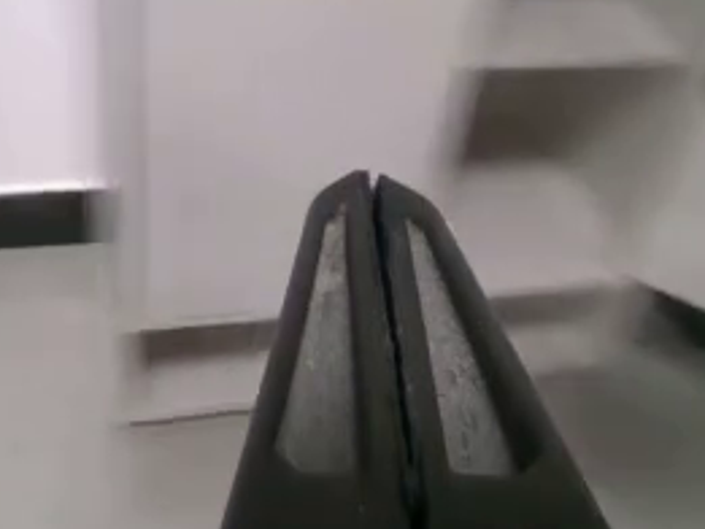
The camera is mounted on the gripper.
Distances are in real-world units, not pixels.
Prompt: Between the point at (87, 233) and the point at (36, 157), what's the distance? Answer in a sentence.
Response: The distance is about 0.084 metres.

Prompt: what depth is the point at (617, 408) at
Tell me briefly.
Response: About 0.731 metres from the camera.

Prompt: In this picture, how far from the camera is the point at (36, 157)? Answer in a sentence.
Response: Its depth is about 0.655 metres.

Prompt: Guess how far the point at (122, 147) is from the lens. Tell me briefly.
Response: Looks like 0.449 metres.

